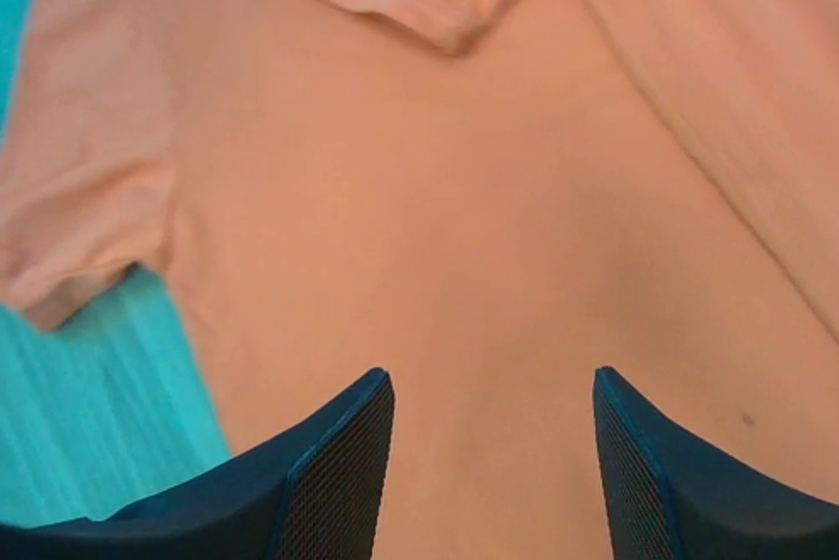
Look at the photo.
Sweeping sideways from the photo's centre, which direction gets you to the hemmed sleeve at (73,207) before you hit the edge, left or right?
Left
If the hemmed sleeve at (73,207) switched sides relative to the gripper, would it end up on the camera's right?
Yes
